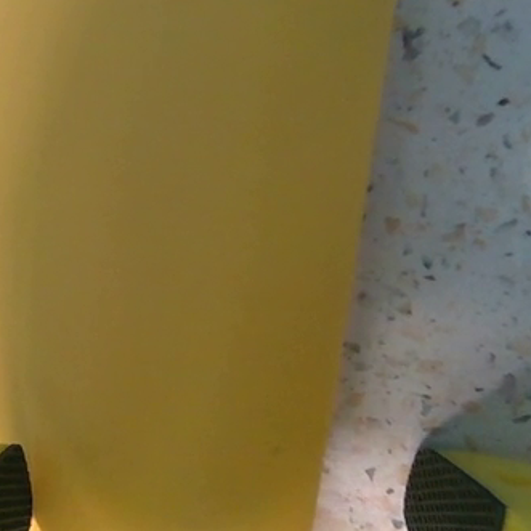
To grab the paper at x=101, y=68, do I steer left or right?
left
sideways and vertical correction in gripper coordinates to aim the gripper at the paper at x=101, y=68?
left: 1.6 cm, then up: 5.7 cm
